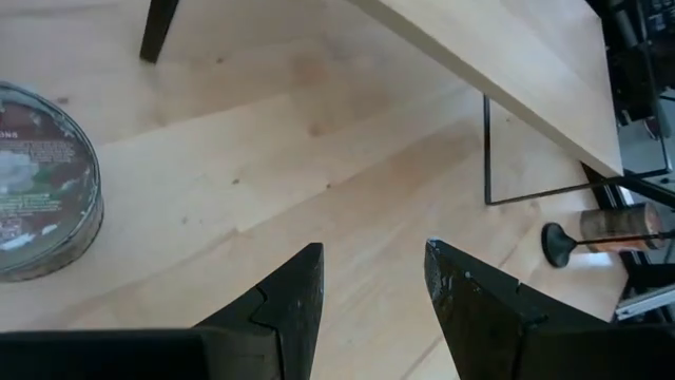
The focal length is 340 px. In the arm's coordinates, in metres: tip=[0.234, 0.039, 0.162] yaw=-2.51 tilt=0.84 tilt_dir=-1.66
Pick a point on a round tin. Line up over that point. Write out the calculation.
Round tin: pixel (43, 201)
Going straight down, the gripper lands at: (214, 266)
Error right in the image: about -0.091 m
Error up in the image: about 0.022 m
Image right, in the arm's axes = (cos(yaw), sin(yaw)) = (cos(-2.51), sin(-2.51)) = (-0.807, -0.590)
Image up, in the arm's axes = (-sin(yaw), cos(yaw)) = (0.590, -0.807)
Move = error right * image right + error up * image up = -0.091 * (-0.807, -0.590) + 0.022 * (0.590, -0.807) = (0.086, 0.036) m
Target = tip + move = (0.234, 0.039) + (0.086, 0.036) = (0.320, 0.075) m
Length of the move = sqrt(0.086^2 + 0.036^2) = 0.093 m
Lined up to begin with (within 0.02 m)? 0.093 >= 0.02, so no
